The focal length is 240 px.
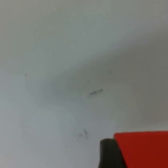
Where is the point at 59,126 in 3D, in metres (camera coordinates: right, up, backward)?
(-0.020, -0.033, -0.191)

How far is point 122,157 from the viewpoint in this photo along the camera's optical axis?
9.8 centimetres

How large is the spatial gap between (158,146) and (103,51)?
0.094 m

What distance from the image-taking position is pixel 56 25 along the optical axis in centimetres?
17.6

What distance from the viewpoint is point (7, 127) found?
185mm

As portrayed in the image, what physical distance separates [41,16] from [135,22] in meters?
0.069

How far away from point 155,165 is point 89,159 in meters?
0.115

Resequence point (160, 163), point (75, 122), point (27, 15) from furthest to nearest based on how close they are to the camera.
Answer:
point (75, 122), point (27, 15), point (160, 163)

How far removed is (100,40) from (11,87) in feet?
0.244

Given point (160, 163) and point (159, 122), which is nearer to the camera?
point (160, 163)

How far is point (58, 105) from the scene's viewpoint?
0.616ft

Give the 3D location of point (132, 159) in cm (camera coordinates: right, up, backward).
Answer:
(1.9, -3.0, -9.8)

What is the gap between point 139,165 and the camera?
93 mm

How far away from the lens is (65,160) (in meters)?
0.198

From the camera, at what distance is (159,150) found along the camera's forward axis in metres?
0.105

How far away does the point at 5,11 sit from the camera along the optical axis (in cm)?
16.8

